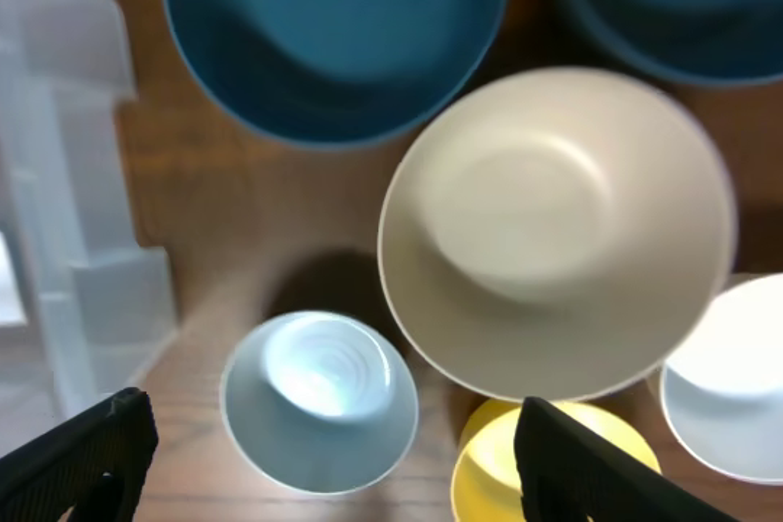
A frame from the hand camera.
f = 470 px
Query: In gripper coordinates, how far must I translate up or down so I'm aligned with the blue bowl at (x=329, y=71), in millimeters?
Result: 56 mm up
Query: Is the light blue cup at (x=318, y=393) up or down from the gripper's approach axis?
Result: Down
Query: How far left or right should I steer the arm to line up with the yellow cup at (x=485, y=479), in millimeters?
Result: 107 mm right
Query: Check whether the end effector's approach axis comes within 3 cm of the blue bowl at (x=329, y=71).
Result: No
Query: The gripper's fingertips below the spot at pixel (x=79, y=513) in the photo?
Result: No
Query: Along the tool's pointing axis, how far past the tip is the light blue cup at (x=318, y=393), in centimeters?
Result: 18.9 cm
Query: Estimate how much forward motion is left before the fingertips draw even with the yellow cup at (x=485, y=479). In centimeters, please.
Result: 16.0 cm
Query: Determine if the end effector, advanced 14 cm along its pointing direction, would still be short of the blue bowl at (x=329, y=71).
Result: Yes
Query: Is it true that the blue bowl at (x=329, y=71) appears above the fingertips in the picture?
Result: Yes
